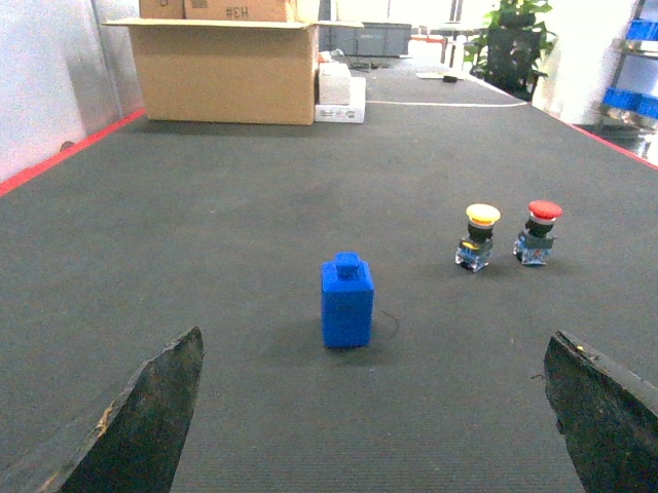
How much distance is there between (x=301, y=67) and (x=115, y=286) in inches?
30.84

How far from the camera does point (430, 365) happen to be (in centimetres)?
38.9

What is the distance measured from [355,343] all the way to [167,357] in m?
0.33

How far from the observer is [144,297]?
0.47 m

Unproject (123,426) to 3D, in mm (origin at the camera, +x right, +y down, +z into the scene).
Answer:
(-36, 29, 71)

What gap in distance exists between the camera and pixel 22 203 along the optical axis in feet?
2.23

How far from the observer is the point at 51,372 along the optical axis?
1.224ft

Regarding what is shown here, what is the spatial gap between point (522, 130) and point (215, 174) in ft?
2.79

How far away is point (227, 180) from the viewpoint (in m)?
0.79

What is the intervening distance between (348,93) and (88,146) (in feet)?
2.16

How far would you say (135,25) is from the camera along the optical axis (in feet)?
3.18

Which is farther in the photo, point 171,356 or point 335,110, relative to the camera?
point 335,110

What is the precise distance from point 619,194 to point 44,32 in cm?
120.3

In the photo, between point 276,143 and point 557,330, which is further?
point 276,143

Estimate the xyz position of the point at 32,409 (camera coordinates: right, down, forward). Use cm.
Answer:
(-24.9, 12.5, 34.0)

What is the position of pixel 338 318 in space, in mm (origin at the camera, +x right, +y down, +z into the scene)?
(1, 57, 385)

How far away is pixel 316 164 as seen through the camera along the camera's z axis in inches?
34.11

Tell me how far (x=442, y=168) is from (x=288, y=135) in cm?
40.9

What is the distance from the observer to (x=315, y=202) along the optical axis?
2.308 ft

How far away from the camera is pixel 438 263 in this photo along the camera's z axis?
539 mm

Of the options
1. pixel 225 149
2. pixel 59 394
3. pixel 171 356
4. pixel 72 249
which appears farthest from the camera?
pixel 225 149

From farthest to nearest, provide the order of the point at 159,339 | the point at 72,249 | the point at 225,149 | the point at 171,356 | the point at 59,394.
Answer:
the point at 225,149
the point at 72,249
the point at 159,339
the point at 59,394
the point at 171,356
